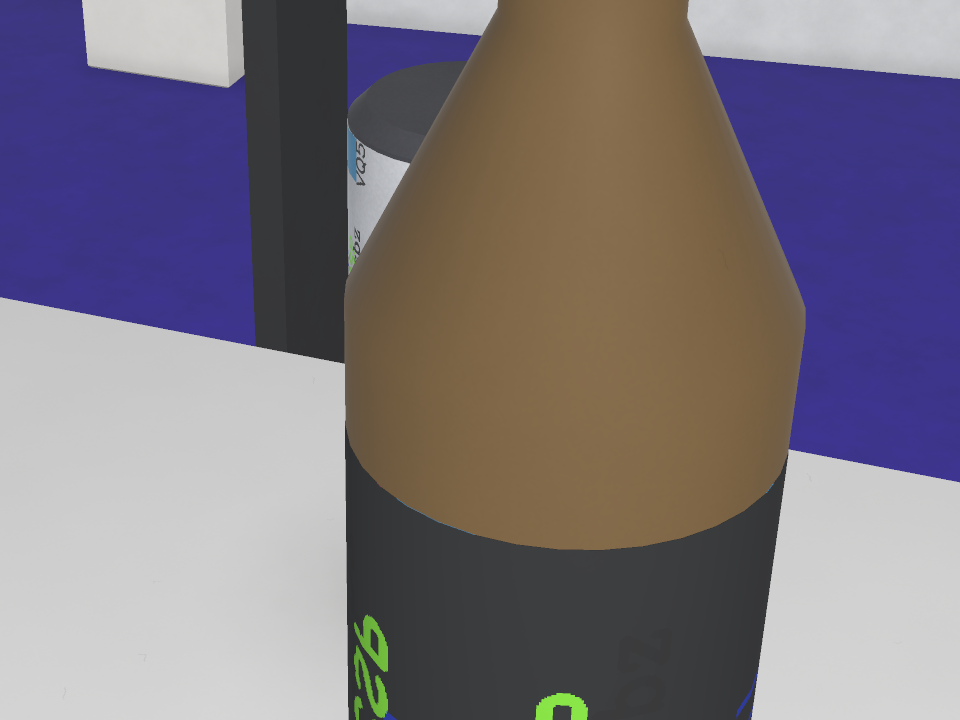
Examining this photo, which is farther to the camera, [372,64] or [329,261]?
[372,64]

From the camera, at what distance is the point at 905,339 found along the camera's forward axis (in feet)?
7.078

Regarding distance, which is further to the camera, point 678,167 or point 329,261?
point 329,261

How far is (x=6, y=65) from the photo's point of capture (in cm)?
285.1

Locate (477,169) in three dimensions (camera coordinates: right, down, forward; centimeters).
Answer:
(0.0, -2.6, 23.8)

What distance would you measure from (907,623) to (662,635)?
0.204 metres

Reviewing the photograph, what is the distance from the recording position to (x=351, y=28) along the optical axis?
3044mm

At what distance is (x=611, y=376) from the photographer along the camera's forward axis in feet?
0.770

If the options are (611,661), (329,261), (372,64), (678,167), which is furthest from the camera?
(372,64)

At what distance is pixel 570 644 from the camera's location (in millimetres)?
255

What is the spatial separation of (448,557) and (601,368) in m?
0.039

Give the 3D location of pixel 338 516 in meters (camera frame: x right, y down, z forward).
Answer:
(-0.038, 0.042, 0.476)

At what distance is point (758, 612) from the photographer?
0.275m

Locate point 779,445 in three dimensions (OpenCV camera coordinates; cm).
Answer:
(4.4, 1.3, 25.9)

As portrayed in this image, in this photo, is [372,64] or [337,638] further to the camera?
[372,64]

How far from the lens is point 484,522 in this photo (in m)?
0.247

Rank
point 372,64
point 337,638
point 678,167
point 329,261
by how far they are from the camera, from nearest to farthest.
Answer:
point 678,167 → point 337,638 → point 329,261 → point 372,64

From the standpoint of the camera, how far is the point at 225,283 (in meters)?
2.232

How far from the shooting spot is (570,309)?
0.234 metres

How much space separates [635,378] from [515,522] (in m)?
0.027

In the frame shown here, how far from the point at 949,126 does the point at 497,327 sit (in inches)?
103.71

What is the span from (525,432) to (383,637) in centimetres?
5.2

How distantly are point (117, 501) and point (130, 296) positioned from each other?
5.751 feet
